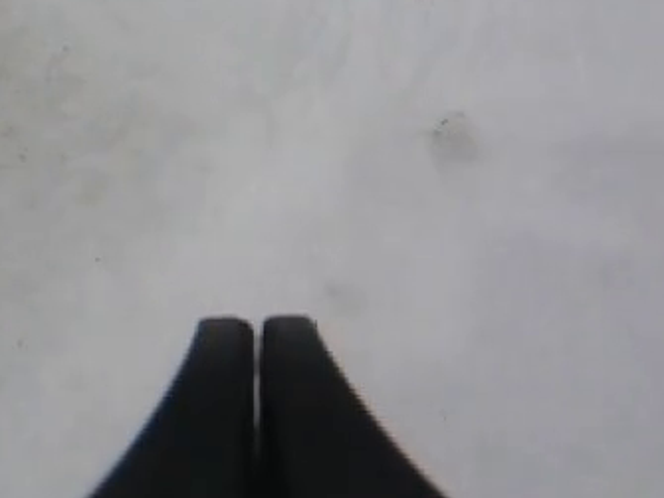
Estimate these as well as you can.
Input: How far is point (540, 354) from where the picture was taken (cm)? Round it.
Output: 26 centimeters
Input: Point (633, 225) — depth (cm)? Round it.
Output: 28 centimeters
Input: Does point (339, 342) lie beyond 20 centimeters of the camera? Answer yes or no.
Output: Yes
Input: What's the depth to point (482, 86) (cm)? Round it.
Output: 31 centimeters
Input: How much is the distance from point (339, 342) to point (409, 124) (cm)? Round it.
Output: 8 centimeters
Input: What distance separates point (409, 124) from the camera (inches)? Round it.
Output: 12 inches
